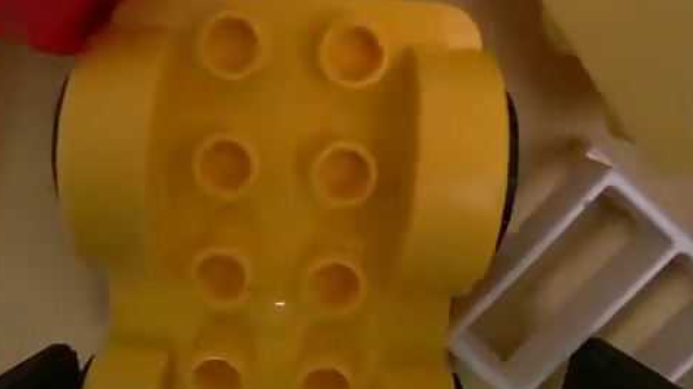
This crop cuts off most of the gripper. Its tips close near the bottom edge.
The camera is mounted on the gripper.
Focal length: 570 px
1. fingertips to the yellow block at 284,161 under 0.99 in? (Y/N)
N.
